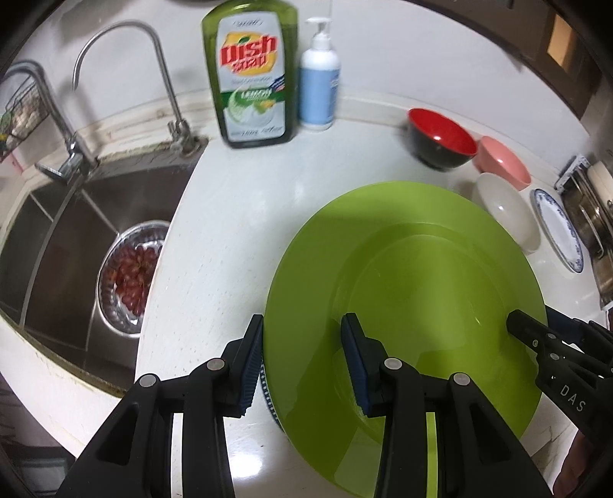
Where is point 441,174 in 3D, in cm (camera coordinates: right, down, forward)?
(20.5, -12.7, 29.1)

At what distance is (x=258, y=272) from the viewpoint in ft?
0.681

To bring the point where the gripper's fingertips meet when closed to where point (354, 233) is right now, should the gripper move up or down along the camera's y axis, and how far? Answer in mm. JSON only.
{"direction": "up", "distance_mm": 50}

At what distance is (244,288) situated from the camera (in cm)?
20.0

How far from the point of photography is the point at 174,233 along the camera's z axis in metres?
0.224

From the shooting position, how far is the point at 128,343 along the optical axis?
302 mm

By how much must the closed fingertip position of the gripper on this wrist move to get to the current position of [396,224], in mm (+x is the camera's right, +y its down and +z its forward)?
(59, -57, 11)

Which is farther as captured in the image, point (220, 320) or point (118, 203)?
point (118, 203)

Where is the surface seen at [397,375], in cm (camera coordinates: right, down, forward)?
(3.0, 3.8, 6.6)

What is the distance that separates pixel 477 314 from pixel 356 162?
0.771ft

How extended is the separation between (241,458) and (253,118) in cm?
34.7

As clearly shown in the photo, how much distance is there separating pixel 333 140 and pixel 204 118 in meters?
0.228

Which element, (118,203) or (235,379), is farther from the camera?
(118,203)

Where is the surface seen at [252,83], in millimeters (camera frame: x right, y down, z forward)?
(-56, -195, 203)

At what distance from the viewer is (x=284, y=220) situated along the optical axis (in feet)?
0.772

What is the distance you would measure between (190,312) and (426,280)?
18.7cm

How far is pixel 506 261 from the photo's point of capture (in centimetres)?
12.8

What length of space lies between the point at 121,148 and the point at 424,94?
0.565 m

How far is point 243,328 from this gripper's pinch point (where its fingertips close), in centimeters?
7.5

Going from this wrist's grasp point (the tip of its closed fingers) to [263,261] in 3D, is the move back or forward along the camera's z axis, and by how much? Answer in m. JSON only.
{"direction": "forward", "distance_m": 0.082}

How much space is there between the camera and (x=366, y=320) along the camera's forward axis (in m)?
0.121

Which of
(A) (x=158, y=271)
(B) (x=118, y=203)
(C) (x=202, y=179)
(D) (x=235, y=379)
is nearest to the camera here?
(D) (x=235, y=379)

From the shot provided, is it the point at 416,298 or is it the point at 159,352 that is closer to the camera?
the point at 416,298

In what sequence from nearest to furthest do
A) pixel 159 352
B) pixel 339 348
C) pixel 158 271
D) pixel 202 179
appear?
pixel 339 348, pixel 159 352, pixel 158 271, pixel 202 179

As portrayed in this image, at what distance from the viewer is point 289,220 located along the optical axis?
23.6 centimetres

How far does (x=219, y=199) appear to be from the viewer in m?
0.247

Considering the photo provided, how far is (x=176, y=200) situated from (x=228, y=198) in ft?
0.597
